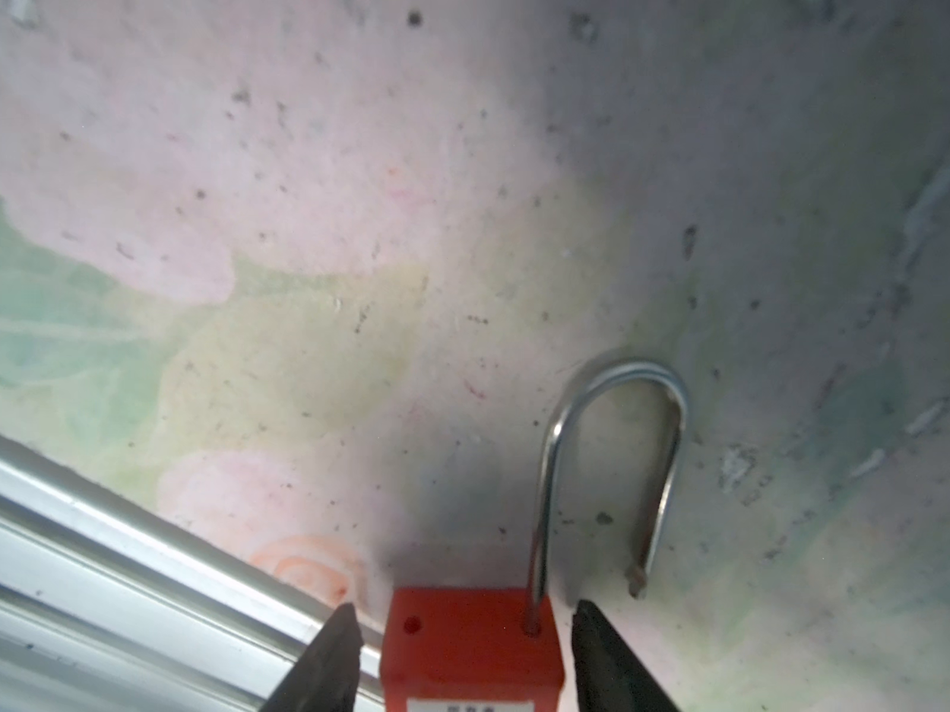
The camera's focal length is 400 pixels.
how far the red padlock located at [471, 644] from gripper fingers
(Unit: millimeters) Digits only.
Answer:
7
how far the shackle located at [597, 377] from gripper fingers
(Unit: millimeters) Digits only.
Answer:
62
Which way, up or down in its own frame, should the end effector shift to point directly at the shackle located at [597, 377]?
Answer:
up
